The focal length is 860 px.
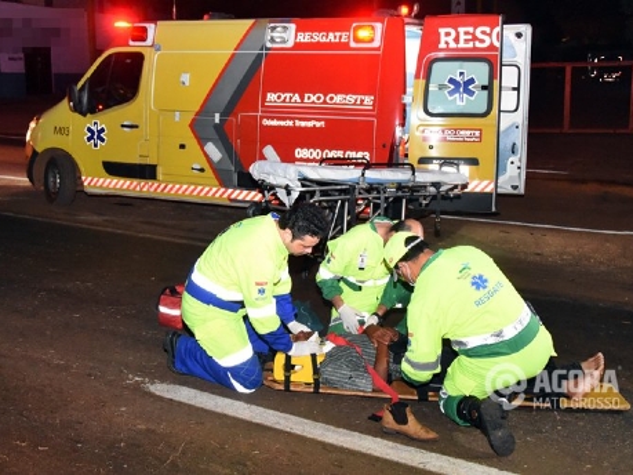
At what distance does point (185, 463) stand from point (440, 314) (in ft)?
5.44

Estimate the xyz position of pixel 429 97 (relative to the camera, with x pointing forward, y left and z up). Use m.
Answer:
(10.01, -1.30, 1.62)

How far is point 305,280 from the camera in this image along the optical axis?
8.73 m

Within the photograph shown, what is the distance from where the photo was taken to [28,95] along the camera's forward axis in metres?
41.1

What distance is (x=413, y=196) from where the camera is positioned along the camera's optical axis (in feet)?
27.7

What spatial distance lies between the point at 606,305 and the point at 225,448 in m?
4.40

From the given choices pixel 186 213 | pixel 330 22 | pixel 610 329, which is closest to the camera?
pixel 610 329

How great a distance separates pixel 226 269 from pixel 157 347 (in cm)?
141

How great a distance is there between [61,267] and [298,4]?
33.1 m

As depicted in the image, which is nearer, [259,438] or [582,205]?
[259,438]

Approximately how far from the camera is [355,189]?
800cm

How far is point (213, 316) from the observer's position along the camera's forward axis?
222 inches

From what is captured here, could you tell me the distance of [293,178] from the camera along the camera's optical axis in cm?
804

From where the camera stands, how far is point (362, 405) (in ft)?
18.2

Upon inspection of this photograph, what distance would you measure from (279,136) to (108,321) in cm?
404

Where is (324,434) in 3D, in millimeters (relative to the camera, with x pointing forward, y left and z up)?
(5129, -49, -1167)

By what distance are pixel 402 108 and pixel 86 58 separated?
36029mm

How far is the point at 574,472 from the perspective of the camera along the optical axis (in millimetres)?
4749

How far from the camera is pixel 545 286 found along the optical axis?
28.2 feet

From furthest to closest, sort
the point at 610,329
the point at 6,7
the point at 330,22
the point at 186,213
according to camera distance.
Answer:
1. the point at 6,7
2. the point at 186,213
3. the point at 330,22
4. the point at 610,329

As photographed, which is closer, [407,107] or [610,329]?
[610,329]

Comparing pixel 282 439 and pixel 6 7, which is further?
pixel 6 7

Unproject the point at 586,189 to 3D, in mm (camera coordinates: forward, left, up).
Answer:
(15130, -4686, 825)
